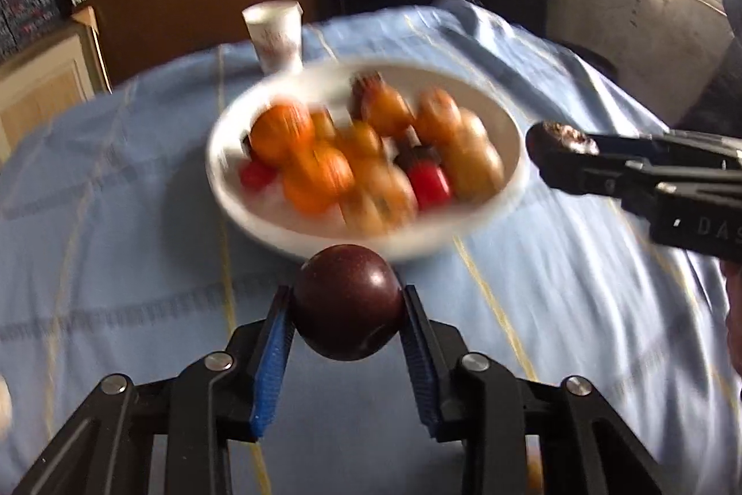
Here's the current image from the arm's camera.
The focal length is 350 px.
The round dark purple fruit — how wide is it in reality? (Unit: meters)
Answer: approximately 0.036 m
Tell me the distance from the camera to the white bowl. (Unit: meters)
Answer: approximately 0.229 m
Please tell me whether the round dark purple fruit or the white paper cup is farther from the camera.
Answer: the white paper cup
